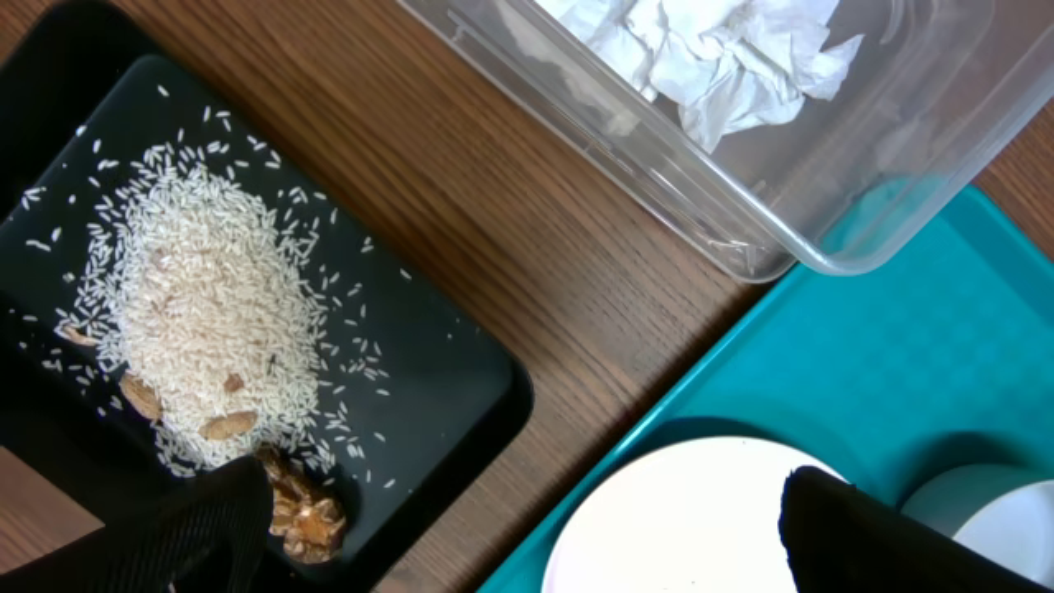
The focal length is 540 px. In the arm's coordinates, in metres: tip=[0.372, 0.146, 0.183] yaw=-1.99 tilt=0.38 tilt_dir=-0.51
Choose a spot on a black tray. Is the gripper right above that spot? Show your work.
Black tray: at (86, 71)
Where the gripper would land: (513, 333)
Gap right in the image ~ -0.204 m
Gap up in the image ~ 0.126 m
Image right, in the arm's axes = (cos(yaw), sin(yaw)) = (cos(-1.99), sin(-1.99)) = (-0.407, -0.913)
Image up, in the arm's axes = (-sin(yaw), cos(yaw)) = (0.913, -0.407)
Move = gap right * image right + gap up * image up = -0.204 * (-0.407, -0.913) + 0.126 * (0.913, -0.407) = (0.198, 0.135) m
New position = tip + move = (0.372, 0.146) + (0.198, 0.135) = (0.570, 0.281) m
Distance to move = sqrt(0.198**2 + 0.135**2) = 0.240 m
Lined up (within 0.02 m)? 0.240 >= 0.02, so no
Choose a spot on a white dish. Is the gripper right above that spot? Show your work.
White dish: at (671, 532)
Where the gripper would land: (513, 333)
Gap right in the image ~ 0.088 m
Gap up in the image ~ -0.109 m
Image right, in the arm's axes = (cos(yaw), sin(yaw)) = (cos(-1.99), sin(-1.99)) = (-0.407, -0.913)
Image up, in the arm's axes = (-sin(yaw), cos(yaw)) = (0.913, -0.407)
Move = gap right * image right + gap up * image up = 0.088 * (-0.407, -0.913) + (-0.109) * (0.913, -0.407) = (-0.135, -0.036) m
New position = tip + move = (0.372, 0.146) + (-0.135, -0.036) = (0.237, 0.110) m
Distance to move = sqrt((-0.135)**2 + (-0.036)**2) = 0.140 m
Lined up (within 0.02 m)? 0.140 >= 0.02, so no
